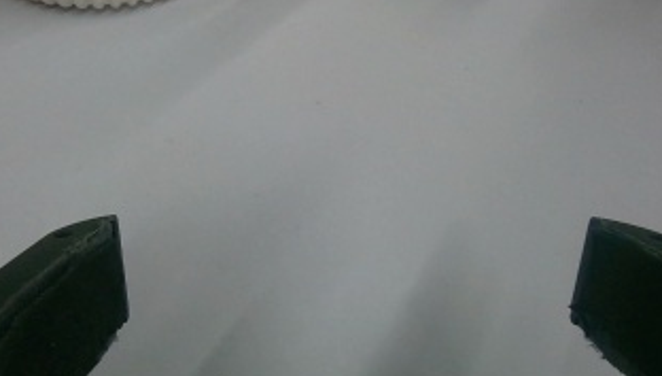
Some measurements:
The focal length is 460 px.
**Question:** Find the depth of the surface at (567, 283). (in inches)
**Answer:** 6.1

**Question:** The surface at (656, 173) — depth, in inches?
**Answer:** 7.5

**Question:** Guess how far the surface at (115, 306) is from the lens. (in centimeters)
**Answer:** 7.9

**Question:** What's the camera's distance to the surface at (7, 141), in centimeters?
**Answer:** 15.7

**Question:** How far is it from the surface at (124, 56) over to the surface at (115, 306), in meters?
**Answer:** 0.144

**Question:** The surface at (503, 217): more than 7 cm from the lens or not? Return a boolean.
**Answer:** true

